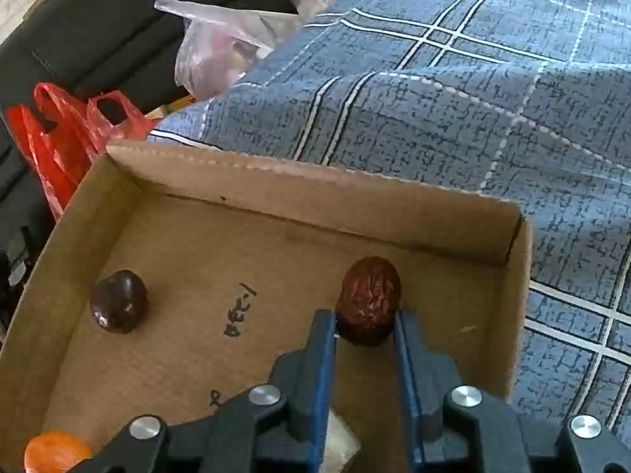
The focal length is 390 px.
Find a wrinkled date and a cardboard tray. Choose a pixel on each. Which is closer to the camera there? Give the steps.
Wrinkled date: pixel (371, 285), depth ≈ 12.7 cm
Cardboard tray: pixel (212, 227), depth ≈ 17.4 cm
Depths: 12.7 < 17.4
Closer to the camera: wrinkled date
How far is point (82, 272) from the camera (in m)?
0.168
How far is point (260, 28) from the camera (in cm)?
59.6
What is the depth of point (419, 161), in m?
0.169
